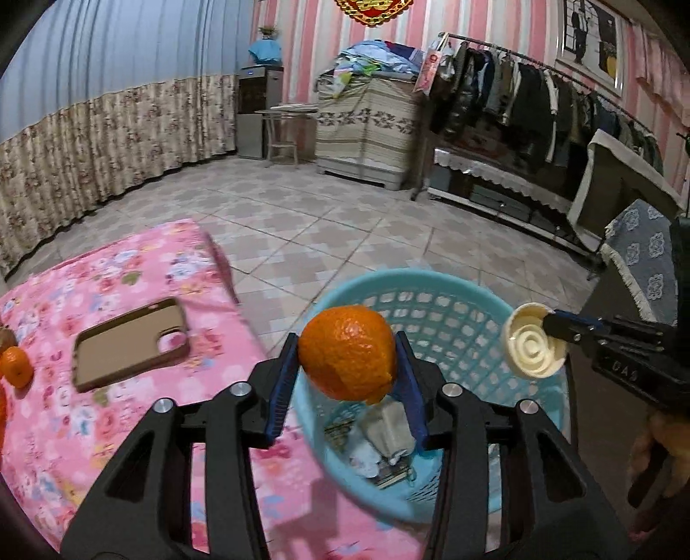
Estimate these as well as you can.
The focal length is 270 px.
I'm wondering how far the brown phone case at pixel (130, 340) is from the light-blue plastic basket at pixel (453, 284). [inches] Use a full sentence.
The real-world distance between the light-blue plastic basket at pixel (453, 284) and the brown phone case at pixel (130, 340) is approximately 13.9 in.
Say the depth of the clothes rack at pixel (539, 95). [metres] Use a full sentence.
The clothes rack at pixel (539, 95) is at a depth of 1.084 m.
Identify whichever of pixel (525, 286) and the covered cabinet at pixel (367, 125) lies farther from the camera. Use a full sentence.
Depth comparison of pixel (525, 286) and the covered cabinet at pixel (367, 125): the farther is the covered cabinet at pixel (367, 125).
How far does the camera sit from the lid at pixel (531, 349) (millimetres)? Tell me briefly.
The depth of the lid at pixel (531, 349) is 159 mm.
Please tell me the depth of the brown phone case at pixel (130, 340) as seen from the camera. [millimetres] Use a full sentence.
The brown phone case at pixel (130, 340) sits 193 mm from the camera.
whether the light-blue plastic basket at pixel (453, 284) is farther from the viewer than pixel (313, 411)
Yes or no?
yes
